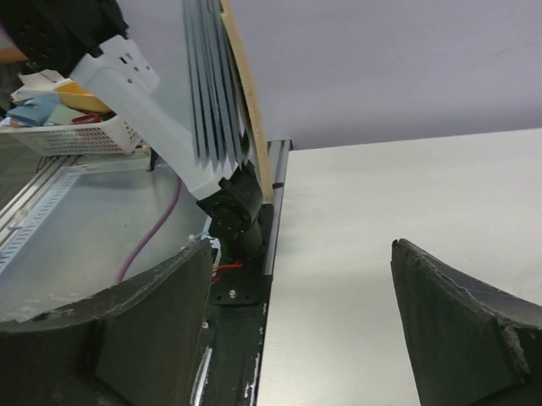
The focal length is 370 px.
the spot at pixel (505, 26) distance to camera: 585 mm
the spot at pixel (180, 81) distance from lens: 435 mm
the spot at pixel (215, 227)/the spot at pixel (103, 389) closer to camera: the spot at pixel (103, 389)
depth reading for the spot at pixel (491, 186): 568 mm
the spot at pixel (453, 30) depth estimate: 604 mm
the spot at pixel (52, 282) camera depth: 611 mm
real distance the spot at pixel (505, 26) to the spot at pixel (453, 30): 85 mm
